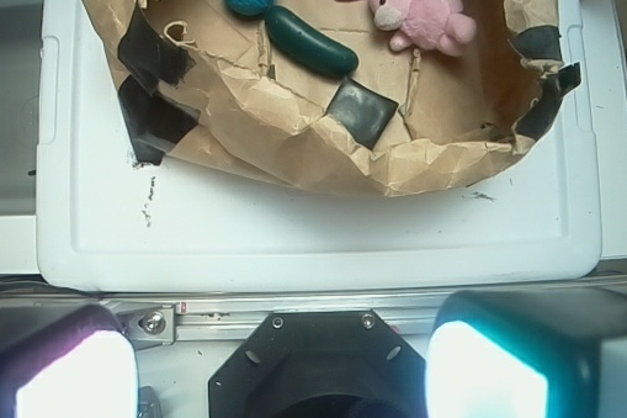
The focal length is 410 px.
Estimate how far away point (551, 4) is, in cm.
19.3
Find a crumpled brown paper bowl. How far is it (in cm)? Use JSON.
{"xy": [301, 142], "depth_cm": 18.2}
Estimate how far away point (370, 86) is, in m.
0.30
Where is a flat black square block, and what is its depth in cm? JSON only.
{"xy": [362, 110], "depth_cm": 27.5}
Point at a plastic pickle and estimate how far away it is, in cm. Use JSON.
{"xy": [311, 41], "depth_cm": 27.7}
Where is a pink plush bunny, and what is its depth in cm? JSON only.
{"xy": [412, 9], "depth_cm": 26.8}
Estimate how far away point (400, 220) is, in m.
0.29
